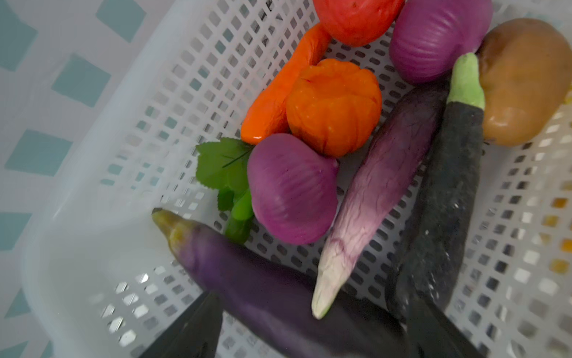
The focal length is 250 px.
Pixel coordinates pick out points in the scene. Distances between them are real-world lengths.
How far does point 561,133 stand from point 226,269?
0.229 metres

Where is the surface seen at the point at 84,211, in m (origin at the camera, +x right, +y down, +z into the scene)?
(-0.124, 0.018, 0.168)

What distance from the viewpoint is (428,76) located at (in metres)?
0.165

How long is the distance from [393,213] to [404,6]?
0.145 meters

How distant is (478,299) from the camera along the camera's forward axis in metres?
0.133

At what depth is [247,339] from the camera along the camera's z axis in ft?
0.583

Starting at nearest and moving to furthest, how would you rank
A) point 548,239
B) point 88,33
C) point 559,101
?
point 548,239 → point 559,101 → point 88,33

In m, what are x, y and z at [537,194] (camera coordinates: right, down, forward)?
(0.147, 0.008, 0.128)

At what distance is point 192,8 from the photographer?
159mm

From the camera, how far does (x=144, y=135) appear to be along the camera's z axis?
17.4 cm

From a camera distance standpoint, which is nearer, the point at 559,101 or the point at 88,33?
the point at 559,101

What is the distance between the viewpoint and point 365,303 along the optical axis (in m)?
0.163

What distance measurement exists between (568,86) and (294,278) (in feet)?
0.691

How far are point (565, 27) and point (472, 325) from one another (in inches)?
7.65

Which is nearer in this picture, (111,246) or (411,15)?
(411,15)

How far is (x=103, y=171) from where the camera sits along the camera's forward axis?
166 millimetres

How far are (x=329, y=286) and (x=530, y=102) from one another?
161mm

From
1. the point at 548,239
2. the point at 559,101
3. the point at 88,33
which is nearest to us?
the point at 548,239

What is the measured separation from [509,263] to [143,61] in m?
0.242

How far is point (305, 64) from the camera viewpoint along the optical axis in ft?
0.680

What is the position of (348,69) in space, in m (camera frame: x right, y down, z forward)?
(0.045, -0.073, 0.167)

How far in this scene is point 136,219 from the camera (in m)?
0.195

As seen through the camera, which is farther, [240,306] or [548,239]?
[240,306]
